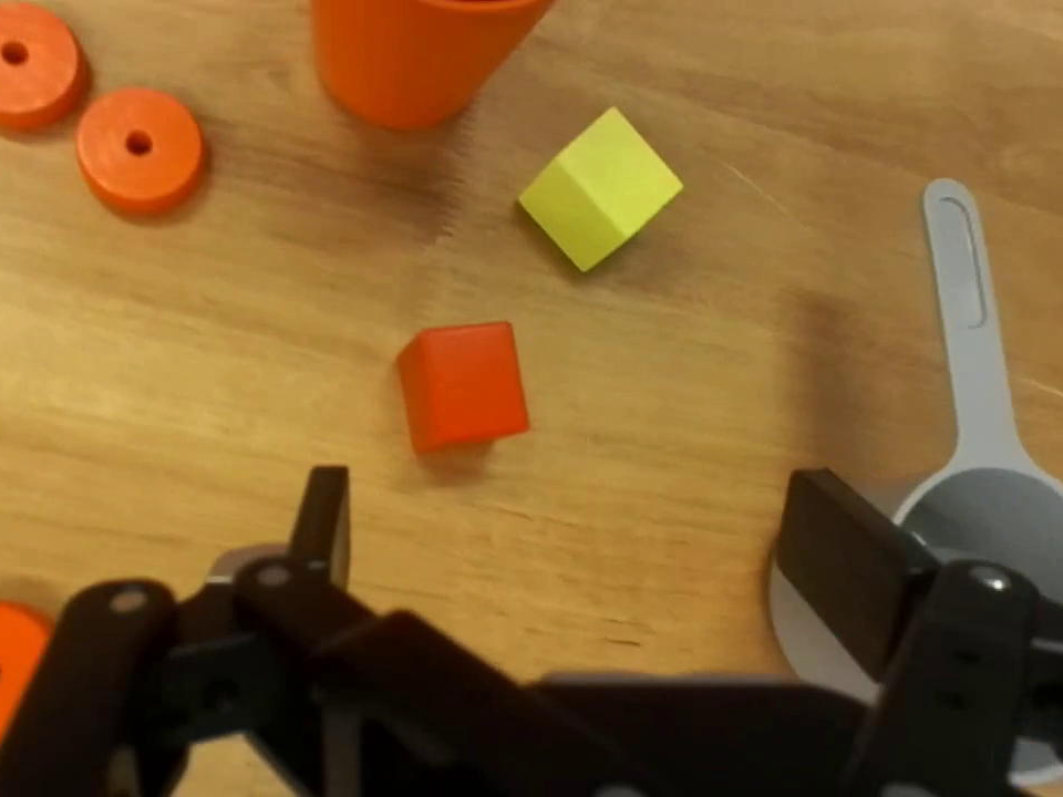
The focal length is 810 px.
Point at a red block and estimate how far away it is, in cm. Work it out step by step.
Position in the image: (474, 383)
Endpoints: (450, 327), (472, 445)
Size in the image = √((472 - 450)² + (445 - 327)²) = 120 px
Physical size ≈ 3.4 cm
Distance = focal length × physical size / size in the image = 810 × 3.4 / 120 = 22.9 cm
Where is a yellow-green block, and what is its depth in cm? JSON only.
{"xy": [602, 189], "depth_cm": 25.1}
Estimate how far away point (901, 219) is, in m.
0.308
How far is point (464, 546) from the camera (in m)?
0.256
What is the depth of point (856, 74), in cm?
31.3
